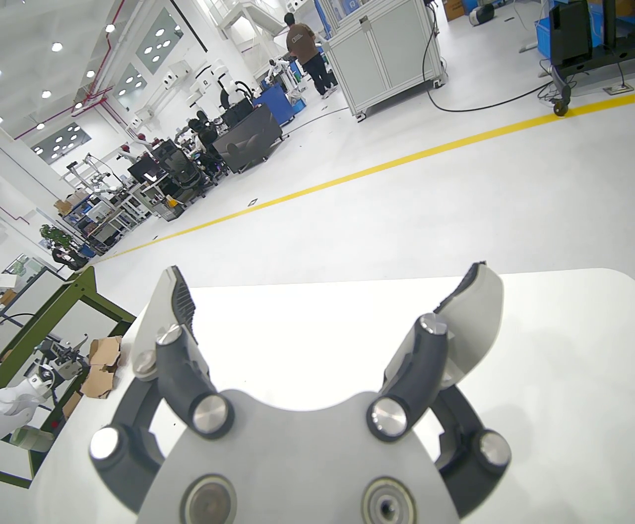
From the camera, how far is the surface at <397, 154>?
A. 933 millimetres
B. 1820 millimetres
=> B. 1820 millimetres
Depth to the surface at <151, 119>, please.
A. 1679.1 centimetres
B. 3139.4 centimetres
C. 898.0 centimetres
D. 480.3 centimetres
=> D. 480.3 centimetres
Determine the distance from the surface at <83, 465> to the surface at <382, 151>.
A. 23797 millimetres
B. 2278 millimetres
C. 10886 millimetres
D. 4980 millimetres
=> B. 2278 millimetres
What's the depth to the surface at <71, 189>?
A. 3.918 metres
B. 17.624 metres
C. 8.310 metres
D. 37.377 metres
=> A. 3.918 metres
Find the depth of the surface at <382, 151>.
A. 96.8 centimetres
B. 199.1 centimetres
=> B. 199.1 centimetres
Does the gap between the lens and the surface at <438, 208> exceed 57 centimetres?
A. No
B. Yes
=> B. Yes
